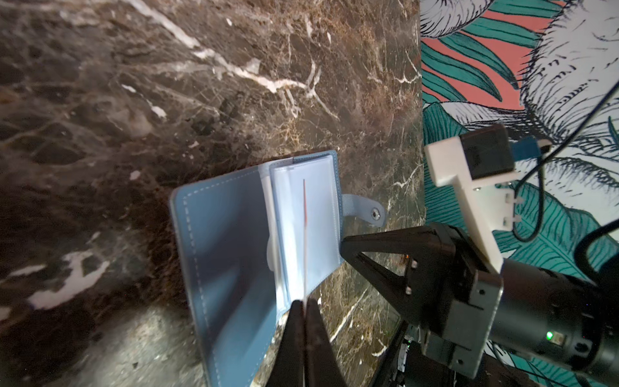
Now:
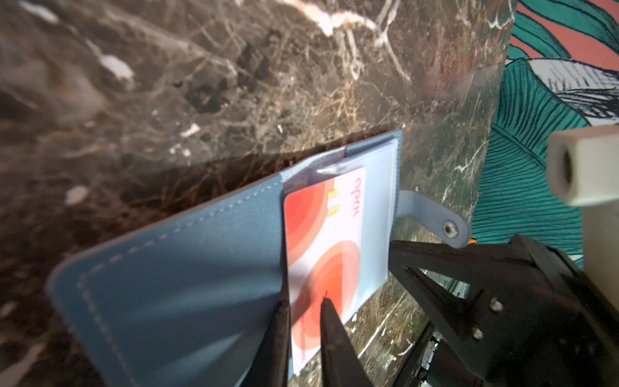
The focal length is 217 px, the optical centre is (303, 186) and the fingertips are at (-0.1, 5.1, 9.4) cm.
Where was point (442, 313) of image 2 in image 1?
[387, 285]
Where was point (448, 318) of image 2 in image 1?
[391, 288]
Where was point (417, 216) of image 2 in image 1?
[358, 212]
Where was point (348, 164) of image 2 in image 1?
[295, 166]
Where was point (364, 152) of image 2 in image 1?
[307, 161]
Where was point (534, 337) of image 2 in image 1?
[437, 281]
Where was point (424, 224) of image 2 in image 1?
[362, 217]
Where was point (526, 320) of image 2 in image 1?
[430, 268]
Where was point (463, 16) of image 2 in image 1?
[374, 76]
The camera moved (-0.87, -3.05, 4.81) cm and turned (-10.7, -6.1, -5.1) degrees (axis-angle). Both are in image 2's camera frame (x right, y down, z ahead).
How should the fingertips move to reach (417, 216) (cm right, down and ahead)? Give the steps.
Same point in image 1: (358, 212)
Lens distortion: small
Corrected for the turn = (358, 212) rotated by (10.7, 6.1, 5.1) degrees = (382, 177)
Shift in y = 177 - 216 = -39 px
Pixels from centre = 177 - 186 = -9 px
Depth = (focal length * move down - pixels from centre * move ahead) / shift = (217 * (-3.05) - (-9) * 4.81) / (-39) = (-661.85 - (-43.29)) / (-39) = -618.56 / (-39) = 15.9 cm
Right of the camera = (x - centre x) * depth / focal length = (417 - 303) * 15.9 / 217 = 8.4 cm
Down from the camera = (y - centre y) * depth / focal length = (216 - 186) * 15.9 / 217 = 2.2 cm
From the fingertips = (right, down, depth) - fingertips = (8.4, 2.2, 15.9) - (-0.1, 5.1, 9.4) = (8.5, -2.9, 6.5) cm
Between the fingers? no
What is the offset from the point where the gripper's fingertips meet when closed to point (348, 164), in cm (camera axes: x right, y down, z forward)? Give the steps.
Same point in image 1: (295, 166)
Lens distortion: small
Corrected for the turn = (295, 166) rotated by (10.7, 6.1, 5.1) degrees = (322, 124)
Shift in y = 124 - 164 = -40 px
Pixels from centre = 124 - 186 = -62 px
Depth = (focal length * move down - pixels from centre * move ahead) / shift = (217 * (-3.05) - (-62) * 4.81) / (-40) = (-661.85 - (-298.22)) / (-40) = -363.63 / (-40) = 9.1 cm
Right of the camera = (x - centre x) * depth / focal length = (348 - 303) * 9.1 / 217 = 1.9 cm
Down from the camera = (y - centre y) * depth / focal length = (164 - 186) * 9.1 / 217 = -0.9 cm
From the fingertips = (right, down, depth) - fingertips = (1.9, -0.9, 9.1) - (-0.1, 5.1, 9.4) = (2.0, -6.0, -0.3) cm
Between the fingers? no
